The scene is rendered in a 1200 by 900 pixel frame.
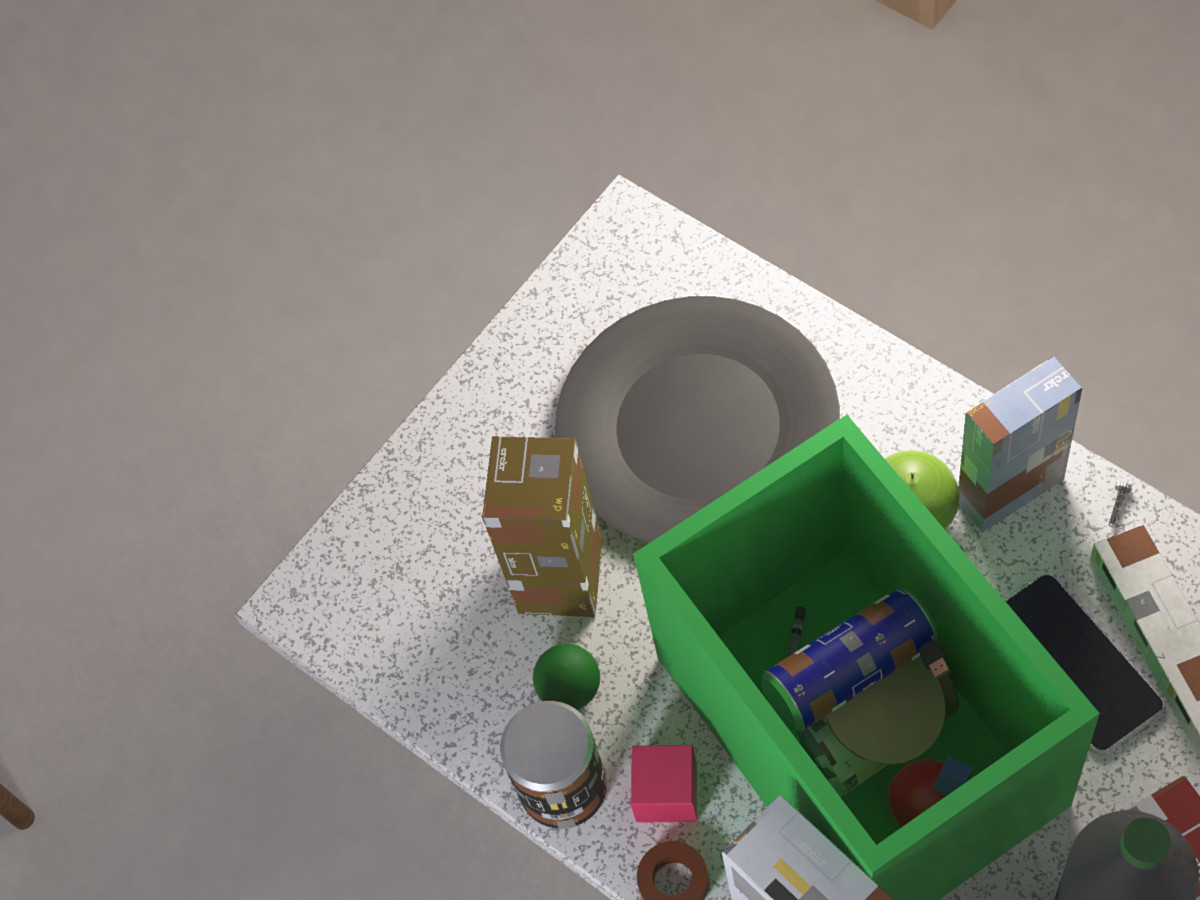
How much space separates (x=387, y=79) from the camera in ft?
10.055

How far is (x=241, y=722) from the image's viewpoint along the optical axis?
103.79 inches

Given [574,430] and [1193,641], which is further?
[574,430]

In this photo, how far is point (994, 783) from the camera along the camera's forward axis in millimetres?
1484

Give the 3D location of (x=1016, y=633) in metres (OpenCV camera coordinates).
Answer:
(0.303, 0.133, 1.532)

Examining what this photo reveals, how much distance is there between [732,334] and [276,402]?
42.63 inches

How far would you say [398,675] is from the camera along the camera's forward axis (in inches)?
71.20

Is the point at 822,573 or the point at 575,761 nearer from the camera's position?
the point at 575,761

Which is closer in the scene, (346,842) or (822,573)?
(822,573)

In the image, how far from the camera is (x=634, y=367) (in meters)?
1.911

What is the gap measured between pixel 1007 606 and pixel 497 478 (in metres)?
0.407

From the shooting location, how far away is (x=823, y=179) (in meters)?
2.905

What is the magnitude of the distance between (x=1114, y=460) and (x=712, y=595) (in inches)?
43.78

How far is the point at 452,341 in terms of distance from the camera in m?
2.853

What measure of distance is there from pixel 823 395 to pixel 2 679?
1317 mm

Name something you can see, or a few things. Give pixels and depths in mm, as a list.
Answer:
- box (1017, 443): 1688 mm
- block (664, 783): 1687 mm

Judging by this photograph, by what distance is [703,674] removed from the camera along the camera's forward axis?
1623 mm

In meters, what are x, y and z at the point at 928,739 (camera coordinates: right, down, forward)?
(0.255, 0.225, 1.638)
